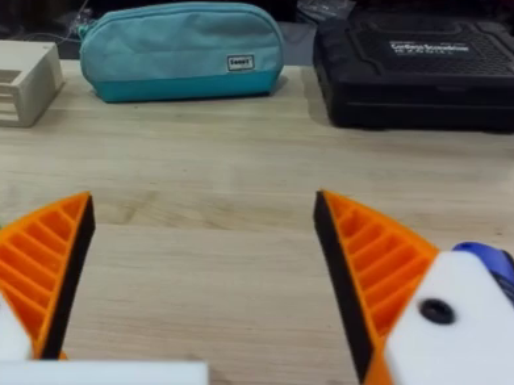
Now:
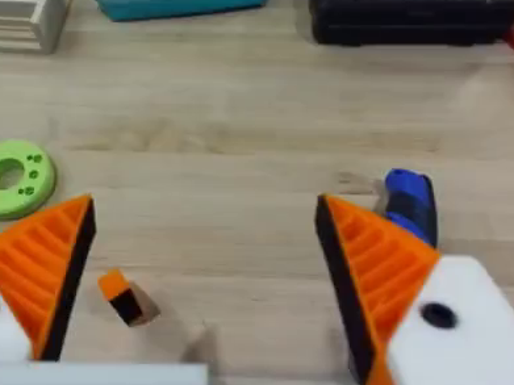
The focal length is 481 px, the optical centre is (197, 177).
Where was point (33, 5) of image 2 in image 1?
[17, 73]
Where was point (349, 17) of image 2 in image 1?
[370, 93]
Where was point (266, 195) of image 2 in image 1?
[285, 279]
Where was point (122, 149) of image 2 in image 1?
[97, 220]
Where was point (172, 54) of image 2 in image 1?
[169, 132]
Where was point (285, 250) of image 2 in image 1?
[318, 353]
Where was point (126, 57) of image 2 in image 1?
[115, 132]
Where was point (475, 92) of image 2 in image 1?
out of view
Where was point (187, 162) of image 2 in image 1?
[179, 237]
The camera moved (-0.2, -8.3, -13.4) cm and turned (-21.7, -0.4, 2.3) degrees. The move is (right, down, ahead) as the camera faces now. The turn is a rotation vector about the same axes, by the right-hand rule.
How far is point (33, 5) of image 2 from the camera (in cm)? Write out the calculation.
In image 1: (17, 73)
Lens distortion: small
Without the rotation = (17, 73) rotated by (21.7, 0.4, -2.3) degrees = (-19, -136)
Disparity in y = -136 − 5 = -141 px
Pixels from centre = -136 − 177 = -313 px
Depth = (focal length × move down − pixels from centre × move ahead) / disparity = (481 × (-8.3) − (-313) × (-13.4)) / (-141) = (-3992.3 − 4194.2) / (-141) = -8186.5 / (-141) = 58.1 cm
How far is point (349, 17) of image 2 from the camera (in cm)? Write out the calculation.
In image 1: (370, 93)
Lens distortion: small
Without the rotation = (370, 93) rotated by (21.7, 0.4, -2.3) degrees = (394, -128)
Disparity in y = -128 − 17 = -145 px
Pixels from centre = -128 − 177 = -305 px
Depth = (focal length × move down − pixels from centre × move ahead) / disparity = (481 × (-8.3) − (-305) × (-13.4)) / (-145) = (-3992.3 − 4087) / (-145) = -8079.3 / (-145) = 55.7 cm
